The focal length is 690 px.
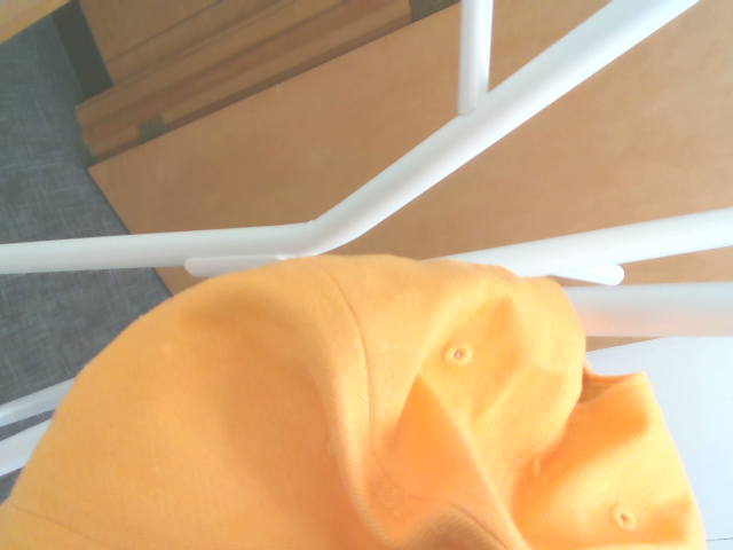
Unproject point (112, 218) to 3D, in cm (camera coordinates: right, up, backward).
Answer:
(-67.2, 13.2, -184.1)

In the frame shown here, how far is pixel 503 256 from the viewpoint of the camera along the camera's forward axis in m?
0.360

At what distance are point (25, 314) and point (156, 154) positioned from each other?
482 millimetres

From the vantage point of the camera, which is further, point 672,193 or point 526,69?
point 672,193

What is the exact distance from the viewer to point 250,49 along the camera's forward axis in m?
1.570

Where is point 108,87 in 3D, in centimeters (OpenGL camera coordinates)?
(-66.4, 46.2, -178.9)

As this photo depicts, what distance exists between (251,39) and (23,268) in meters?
1.264

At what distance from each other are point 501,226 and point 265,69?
64.8 cm

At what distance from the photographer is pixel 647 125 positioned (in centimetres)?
145.9

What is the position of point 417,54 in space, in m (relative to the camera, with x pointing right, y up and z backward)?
(0.101, 0.441, -1.434)

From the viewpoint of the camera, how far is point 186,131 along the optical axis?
5.487 ft

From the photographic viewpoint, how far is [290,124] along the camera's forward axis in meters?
1.595

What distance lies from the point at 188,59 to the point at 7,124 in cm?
44.2

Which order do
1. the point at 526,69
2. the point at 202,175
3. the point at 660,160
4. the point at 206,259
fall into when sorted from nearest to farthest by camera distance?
the point at 526,69 < the point at 206,259 < the point at 660,160 < the point at 202,175

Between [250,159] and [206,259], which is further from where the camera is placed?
[250,159]

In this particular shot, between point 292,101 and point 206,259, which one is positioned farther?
point 292,101

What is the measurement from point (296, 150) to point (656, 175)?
79.8 cm

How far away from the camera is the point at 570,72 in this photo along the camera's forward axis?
0.276 m

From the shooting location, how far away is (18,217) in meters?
1.598

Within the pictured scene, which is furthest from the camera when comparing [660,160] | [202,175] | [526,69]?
[202,175]

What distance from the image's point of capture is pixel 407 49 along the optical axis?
4.718 feet

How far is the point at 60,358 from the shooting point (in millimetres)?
1652
